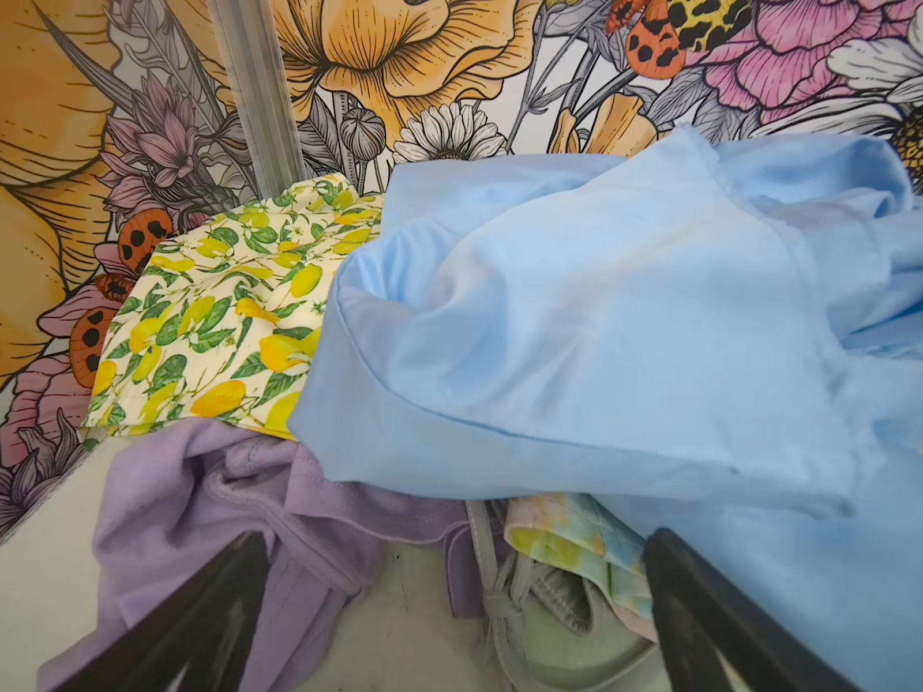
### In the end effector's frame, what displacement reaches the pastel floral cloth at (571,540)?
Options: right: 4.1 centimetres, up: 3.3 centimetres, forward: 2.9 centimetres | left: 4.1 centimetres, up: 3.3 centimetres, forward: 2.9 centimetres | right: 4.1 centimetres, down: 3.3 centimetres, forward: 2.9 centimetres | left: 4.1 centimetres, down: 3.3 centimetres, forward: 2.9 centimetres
right: 4.1 centimetres, down: 3.3 centimetres, forward: 2.9 centimetres

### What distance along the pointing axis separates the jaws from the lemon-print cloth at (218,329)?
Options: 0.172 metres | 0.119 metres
0.119 metres

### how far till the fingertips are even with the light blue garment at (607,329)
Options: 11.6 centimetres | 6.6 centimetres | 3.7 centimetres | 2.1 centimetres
3.7 centimetres

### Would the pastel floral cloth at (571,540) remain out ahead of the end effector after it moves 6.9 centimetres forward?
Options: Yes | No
No

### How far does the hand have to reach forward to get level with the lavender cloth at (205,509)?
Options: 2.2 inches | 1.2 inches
2.2 inches

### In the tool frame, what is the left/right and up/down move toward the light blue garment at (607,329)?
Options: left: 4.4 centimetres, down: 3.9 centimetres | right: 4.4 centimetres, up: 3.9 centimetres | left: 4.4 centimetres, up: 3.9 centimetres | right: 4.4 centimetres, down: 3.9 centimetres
right: 4.4 centimetres, up: 3.9 centimetres

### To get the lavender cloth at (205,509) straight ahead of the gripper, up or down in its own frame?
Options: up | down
down

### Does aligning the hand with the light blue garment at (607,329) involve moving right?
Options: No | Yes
Yes

